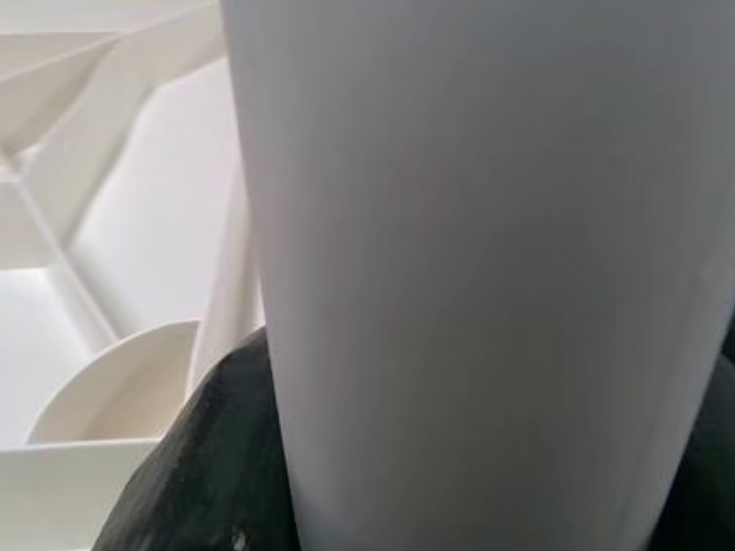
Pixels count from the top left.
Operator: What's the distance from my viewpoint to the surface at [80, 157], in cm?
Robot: 29 centimetres.
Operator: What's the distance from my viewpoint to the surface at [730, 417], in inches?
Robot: 2 inches.
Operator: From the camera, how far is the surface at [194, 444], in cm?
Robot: 6 centimetres.
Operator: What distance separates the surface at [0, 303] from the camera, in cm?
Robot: 22 centimetres.
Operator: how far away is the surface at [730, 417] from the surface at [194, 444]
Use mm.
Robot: 47 millimetres.
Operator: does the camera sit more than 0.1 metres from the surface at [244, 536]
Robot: Nope.
